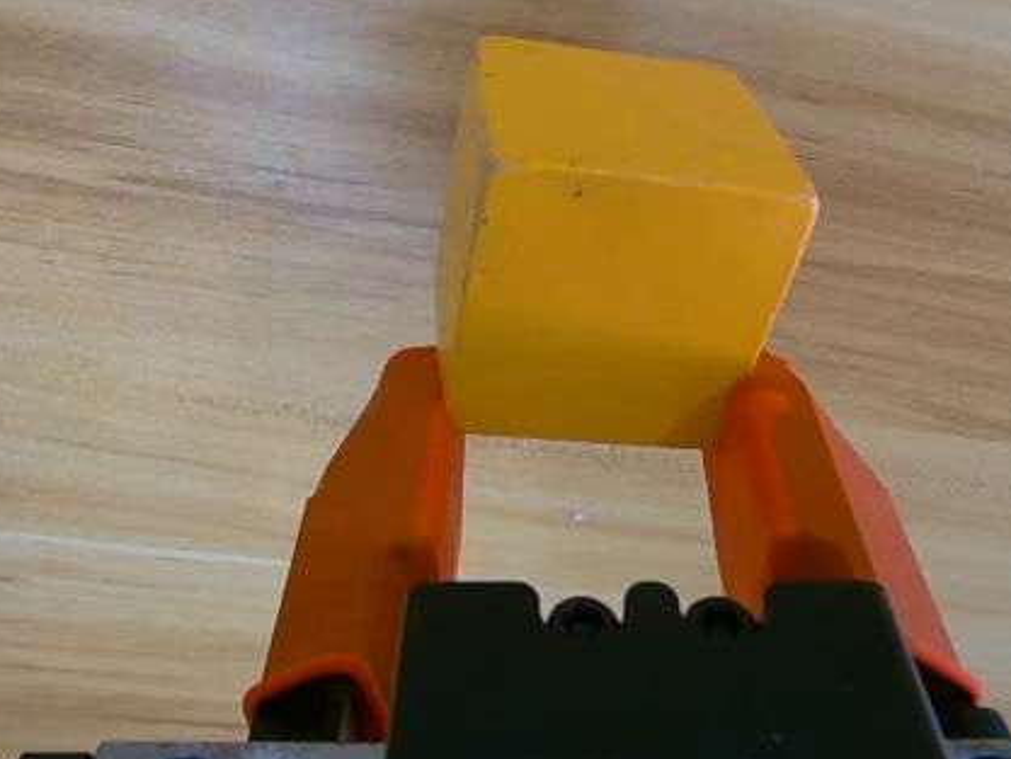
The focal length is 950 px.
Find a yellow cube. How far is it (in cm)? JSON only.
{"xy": [631, 207], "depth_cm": 10.4}
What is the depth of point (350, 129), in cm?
19.4
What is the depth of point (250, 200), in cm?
19.8
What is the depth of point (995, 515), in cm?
25.8
